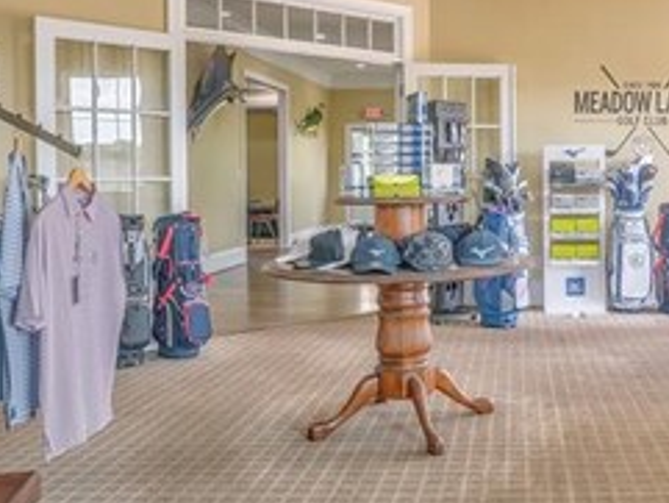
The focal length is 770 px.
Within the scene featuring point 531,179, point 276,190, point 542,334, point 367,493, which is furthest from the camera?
point 276,190

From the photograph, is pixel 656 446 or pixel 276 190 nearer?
pixel 656 446

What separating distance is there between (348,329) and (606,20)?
3.59 meters

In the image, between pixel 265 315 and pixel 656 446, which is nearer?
pixel 656 446

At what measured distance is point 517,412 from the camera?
387cm

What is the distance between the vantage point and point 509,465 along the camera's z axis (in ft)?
10.5

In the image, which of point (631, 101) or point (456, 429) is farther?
point (631, 101)

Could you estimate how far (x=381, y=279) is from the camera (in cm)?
320

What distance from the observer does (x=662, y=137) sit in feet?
21.5

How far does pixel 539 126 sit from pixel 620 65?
36.9 inches

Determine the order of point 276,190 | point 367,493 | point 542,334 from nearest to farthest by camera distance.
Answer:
1. point 367,493
2. point 542,334
3. point 276,190

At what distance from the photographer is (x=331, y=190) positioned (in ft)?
44.9

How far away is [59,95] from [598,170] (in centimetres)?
412

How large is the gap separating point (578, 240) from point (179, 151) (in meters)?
3.31

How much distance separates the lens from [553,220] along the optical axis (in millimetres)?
6510

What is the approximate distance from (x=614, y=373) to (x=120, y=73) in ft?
12.8

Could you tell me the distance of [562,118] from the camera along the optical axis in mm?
6775

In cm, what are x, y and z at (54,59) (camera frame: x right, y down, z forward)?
(-172, -126, 543)

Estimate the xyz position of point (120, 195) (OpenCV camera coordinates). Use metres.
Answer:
(-1.39, -0.41, 5.79)

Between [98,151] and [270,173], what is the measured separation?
7.43 metres

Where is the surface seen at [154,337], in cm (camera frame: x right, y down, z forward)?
(-112, 55, 564)

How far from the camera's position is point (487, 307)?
6.06 meters

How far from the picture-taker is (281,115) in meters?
11.0
